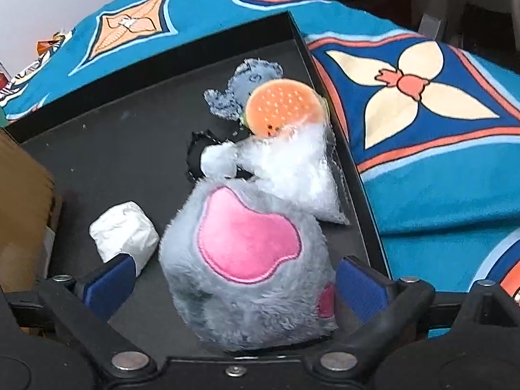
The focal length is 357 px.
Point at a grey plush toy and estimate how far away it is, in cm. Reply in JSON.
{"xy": [249, 269], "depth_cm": 13.4}
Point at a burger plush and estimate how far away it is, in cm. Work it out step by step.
Pixel: (280, 107)
Endpoints: (244, 113), (323, 99)
Size in pixels = sqrt((323 - 244)^2 + (113 - 99)^2) = 80 px
True size: about 5.3 cm
Distance = focal length * true size / size in pixels = 357 * 5.3 / 80 = 23.7 cm
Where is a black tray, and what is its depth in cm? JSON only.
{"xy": [112, 155], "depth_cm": 30.1}
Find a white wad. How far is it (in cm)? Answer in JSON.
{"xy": [126, 233], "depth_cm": 21.1}
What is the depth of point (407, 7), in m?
0.490
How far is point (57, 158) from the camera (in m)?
0.333
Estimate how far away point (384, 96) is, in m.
0.244
